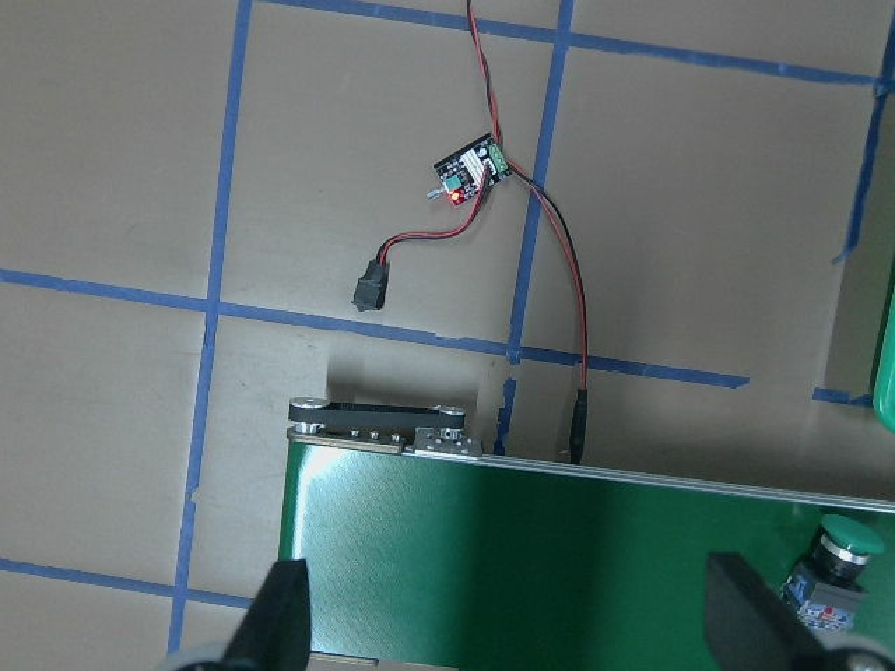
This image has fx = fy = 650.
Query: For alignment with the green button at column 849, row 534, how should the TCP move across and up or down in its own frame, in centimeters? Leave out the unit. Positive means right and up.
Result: (24.8, -10.2)
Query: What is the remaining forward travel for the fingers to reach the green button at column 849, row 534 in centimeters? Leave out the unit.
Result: 25.8
